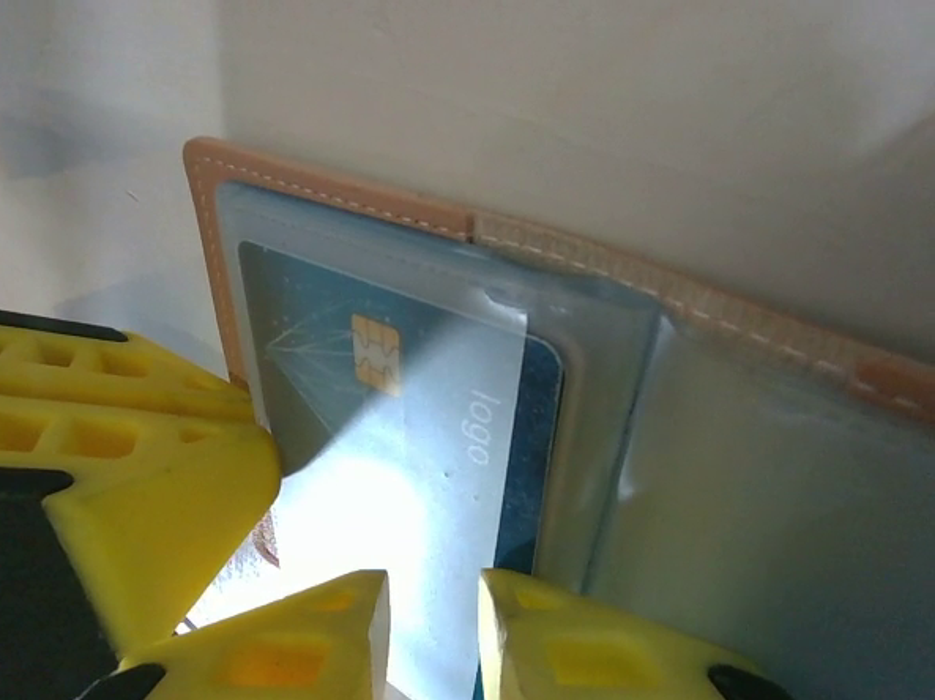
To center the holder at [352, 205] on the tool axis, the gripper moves one centimetre to the left and five centimetres up.
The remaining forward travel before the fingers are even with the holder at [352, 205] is two centimetres.
